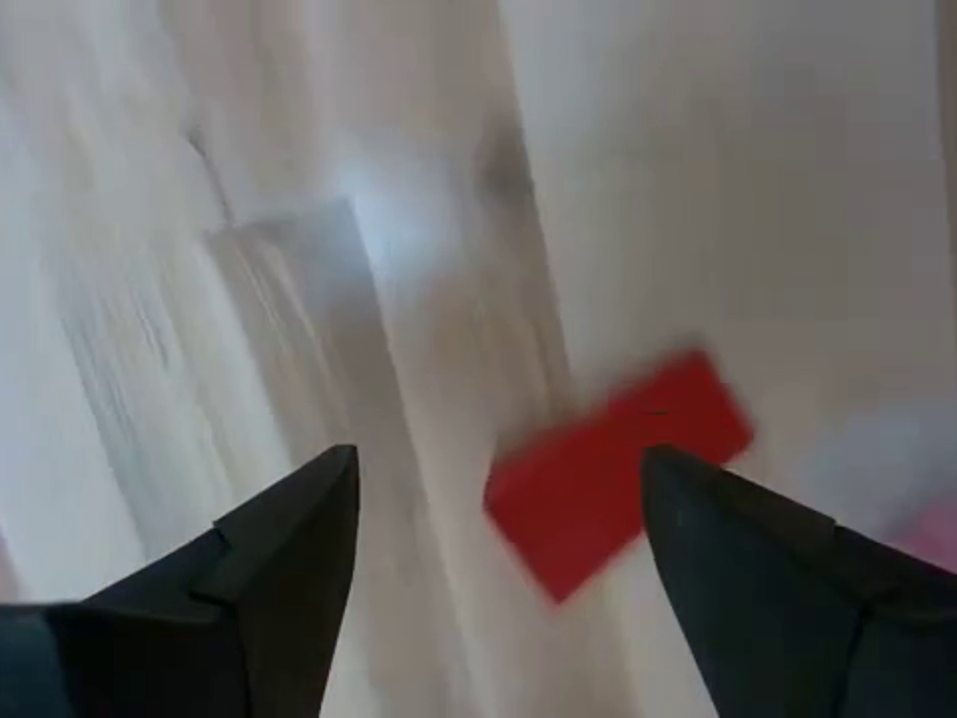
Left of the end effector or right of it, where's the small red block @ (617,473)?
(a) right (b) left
(a)
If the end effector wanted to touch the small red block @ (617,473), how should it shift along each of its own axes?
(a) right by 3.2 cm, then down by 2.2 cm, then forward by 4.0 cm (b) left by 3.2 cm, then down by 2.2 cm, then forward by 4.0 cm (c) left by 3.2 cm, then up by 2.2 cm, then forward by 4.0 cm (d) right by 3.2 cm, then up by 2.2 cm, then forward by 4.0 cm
(a)
